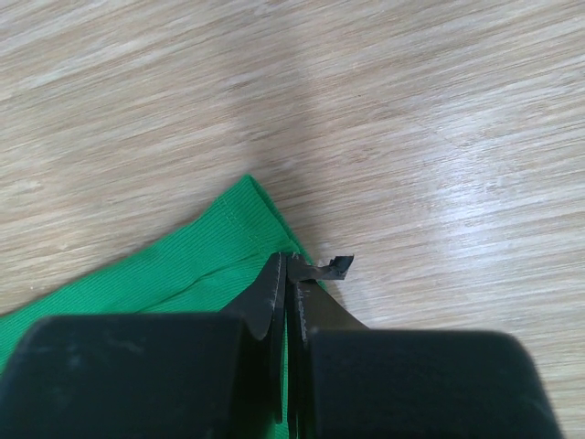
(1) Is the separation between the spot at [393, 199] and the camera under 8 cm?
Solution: No.
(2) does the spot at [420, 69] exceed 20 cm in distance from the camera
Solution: No.
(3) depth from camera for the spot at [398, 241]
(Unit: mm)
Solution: About 162 mm.
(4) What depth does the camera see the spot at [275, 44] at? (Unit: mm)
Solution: About 144 mm.
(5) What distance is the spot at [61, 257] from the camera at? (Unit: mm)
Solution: About 192 mm.
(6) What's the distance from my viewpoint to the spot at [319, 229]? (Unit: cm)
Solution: About 16.6 cm.
